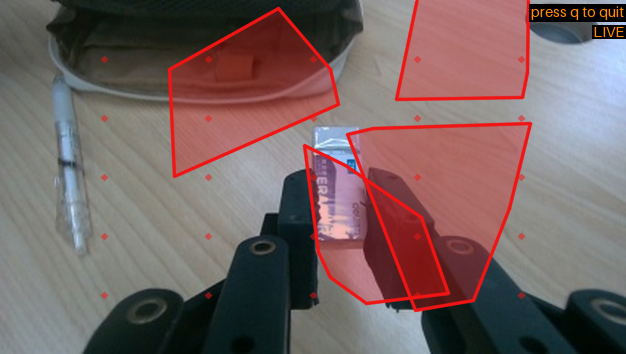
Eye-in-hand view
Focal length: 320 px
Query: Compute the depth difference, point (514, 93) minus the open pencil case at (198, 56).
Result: -3.2 cm, approximately.
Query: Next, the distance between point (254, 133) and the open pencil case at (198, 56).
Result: It's about 8.7 cm.
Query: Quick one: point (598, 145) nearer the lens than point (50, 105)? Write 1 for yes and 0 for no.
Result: 1
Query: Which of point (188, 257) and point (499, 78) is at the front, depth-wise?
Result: That's point (188, 257).
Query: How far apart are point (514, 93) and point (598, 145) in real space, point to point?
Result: That's roughly 5.5 cm.
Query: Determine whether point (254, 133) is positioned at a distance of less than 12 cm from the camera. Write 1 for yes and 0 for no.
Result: 0
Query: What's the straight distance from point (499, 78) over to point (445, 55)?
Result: Roughly 4.1 cm in a straight line.
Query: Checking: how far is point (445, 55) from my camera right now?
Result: Looks like 23.2 cm.
